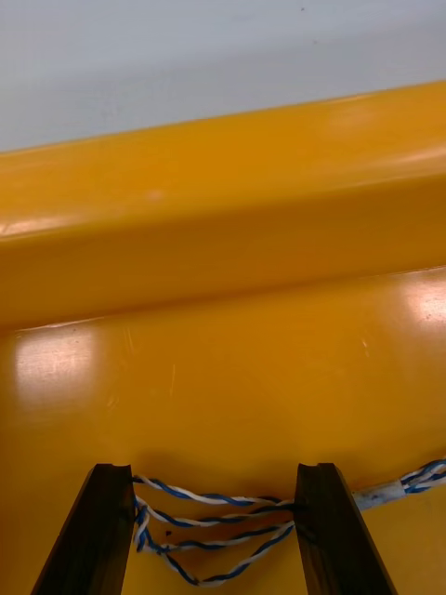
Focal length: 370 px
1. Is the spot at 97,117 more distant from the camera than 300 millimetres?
No
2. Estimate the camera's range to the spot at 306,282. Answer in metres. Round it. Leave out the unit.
0.12
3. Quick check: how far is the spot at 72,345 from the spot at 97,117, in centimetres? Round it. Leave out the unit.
9
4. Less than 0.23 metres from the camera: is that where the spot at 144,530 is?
Yes
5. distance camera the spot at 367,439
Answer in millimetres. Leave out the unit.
114
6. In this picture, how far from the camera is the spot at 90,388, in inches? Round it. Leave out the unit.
5
